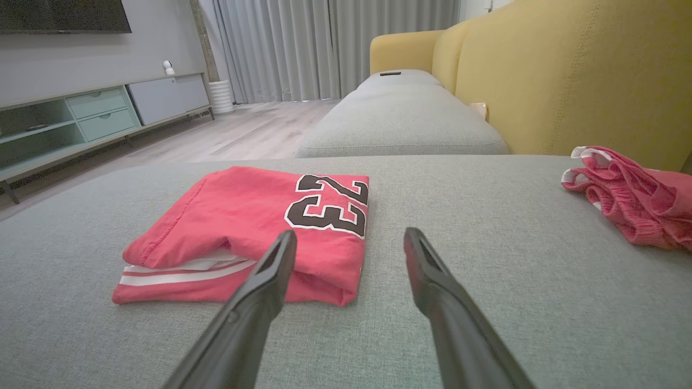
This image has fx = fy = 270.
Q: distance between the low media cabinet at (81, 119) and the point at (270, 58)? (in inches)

100.7 in

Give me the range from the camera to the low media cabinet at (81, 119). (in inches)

65.6 in

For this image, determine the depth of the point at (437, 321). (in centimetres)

7.6 cm

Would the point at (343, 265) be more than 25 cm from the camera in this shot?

Nope

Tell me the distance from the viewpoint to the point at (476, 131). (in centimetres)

67.3 cm

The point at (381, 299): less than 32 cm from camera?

Yep

